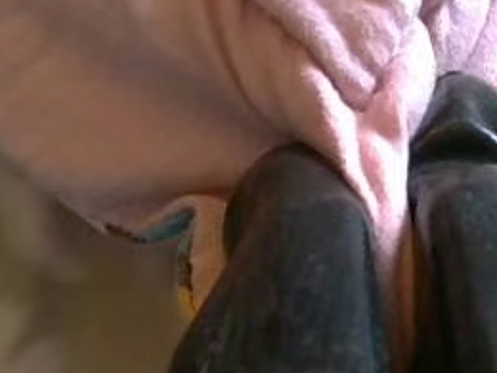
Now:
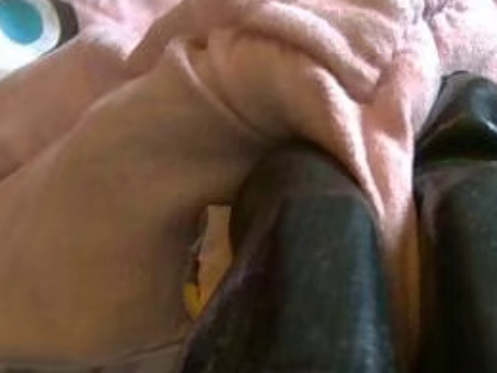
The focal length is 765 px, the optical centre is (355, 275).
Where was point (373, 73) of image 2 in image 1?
moved
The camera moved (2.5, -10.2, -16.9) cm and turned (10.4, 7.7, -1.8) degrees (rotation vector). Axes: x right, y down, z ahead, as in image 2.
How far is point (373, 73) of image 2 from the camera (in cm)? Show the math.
Match in image 1: it moved, so can't triangulate
Estimated depth ≈ 8.2 cm
